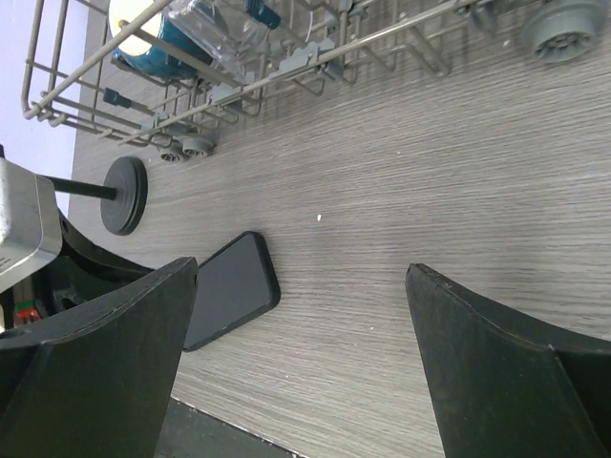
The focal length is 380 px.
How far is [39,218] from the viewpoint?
149 millimetres

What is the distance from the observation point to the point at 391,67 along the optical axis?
0.907 feet

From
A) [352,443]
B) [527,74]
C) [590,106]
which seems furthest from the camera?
[352,443]

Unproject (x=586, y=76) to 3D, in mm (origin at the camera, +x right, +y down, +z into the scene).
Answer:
(151, -82, 200)

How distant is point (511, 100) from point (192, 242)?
32.9cm

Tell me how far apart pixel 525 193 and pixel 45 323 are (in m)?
0.229

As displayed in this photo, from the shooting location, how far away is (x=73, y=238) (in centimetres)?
21.6

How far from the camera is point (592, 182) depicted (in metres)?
0.194

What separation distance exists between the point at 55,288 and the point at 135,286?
0.364 feet

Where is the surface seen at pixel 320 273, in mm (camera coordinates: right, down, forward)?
(11, 36, 299)

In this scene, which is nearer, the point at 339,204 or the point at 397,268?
the point at 397,268

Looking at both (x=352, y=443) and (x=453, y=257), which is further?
(x=352, y=443)

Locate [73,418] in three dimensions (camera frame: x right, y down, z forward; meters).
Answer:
(-0.046, 0.037, 0.073)

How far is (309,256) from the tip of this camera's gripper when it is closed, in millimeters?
159

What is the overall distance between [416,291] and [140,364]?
94 millimetres

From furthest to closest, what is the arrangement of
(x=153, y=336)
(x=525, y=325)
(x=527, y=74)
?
(x=527, y=74), (x=153, y=336), (x=525, y=325)

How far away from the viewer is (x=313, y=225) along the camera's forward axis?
309 millimetres

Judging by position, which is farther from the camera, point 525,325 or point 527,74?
point 527,74

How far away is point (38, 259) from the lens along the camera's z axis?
151 millimetres

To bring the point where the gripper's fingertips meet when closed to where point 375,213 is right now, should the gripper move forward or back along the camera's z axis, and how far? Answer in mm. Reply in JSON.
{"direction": "forward", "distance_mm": 124}

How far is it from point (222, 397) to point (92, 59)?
0.302m

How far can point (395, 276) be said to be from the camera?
10.17 inches

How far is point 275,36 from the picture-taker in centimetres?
27.5

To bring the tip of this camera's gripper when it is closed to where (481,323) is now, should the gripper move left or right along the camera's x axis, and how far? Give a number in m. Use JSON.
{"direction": "right", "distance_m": 0.043}

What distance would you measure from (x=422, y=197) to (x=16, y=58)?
2.625 feet

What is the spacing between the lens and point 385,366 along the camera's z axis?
0.257 metres

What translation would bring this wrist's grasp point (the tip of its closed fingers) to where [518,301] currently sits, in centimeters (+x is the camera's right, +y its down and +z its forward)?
(12.2, 2.3, 6.0)
